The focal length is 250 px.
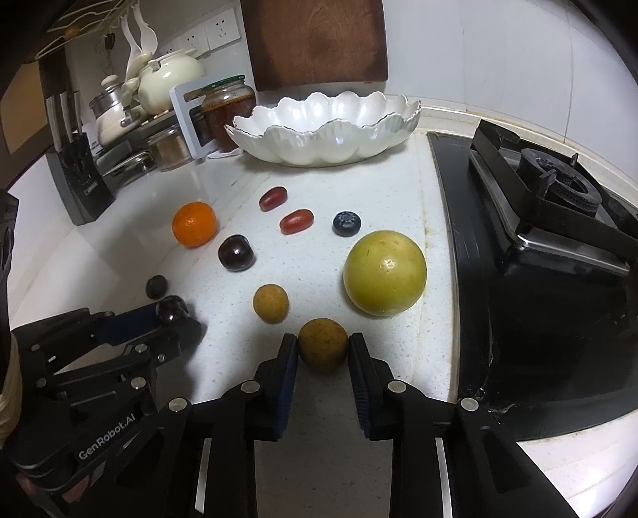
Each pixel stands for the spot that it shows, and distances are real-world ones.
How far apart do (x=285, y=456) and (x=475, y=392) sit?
10.0 cm

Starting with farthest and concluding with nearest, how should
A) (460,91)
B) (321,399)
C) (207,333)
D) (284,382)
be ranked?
(460,91) → (207,333) → (321,399) → (284,382)

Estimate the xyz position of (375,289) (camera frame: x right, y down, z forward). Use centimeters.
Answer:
(2.6, 0.8, 12.0)

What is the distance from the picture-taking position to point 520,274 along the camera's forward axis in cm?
14.0

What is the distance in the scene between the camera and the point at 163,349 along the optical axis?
10.6 centimetres

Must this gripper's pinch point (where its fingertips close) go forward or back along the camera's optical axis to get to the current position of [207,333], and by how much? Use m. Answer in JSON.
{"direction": "forward", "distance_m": 0.021}

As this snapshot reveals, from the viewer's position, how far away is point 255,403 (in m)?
0.069

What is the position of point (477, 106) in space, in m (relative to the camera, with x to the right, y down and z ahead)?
(0.300, -0.324, 0.320)

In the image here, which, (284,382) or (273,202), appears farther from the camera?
(273,202)

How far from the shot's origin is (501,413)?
0.274 ft

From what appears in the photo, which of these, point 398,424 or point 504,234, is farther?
point 504,234

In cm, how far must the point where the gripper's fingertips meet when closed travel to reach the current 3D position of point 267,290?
4.5

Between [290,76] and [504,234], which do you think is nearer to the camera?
[504,234]

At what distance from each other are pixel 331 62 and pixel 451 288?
0.437 meters

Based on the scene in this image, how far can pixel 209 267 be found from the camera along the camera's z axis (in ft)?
0.636

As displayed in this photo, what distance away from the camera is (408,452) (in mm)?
46

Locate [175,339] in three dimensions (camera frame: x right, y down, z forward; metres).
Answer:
(-0.083, 0.037, 0.118)

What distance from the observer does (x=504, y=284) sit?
13.7cm

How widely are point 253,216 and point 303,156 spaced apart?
90 millimetres

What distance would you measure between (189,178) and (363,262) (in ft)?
1.254

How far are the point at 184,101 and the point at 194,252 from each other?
324 millimetres

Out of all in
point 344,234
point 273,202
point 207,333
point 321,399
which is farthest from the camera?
point 273,202

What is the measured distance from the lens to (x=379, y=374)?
0.086m

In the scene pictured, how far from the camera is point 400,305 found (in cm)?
12.3

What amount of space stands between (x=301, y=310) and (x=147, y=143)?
0.509m

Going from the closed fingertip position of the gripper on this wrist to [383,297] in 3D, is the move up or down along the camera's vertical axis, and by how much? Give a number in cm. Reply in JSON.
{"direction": "up", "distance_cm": 2.5}

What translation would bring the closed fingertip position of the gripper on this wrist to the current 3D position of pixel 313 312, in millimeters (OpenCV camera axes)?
(-7, -13, 23)
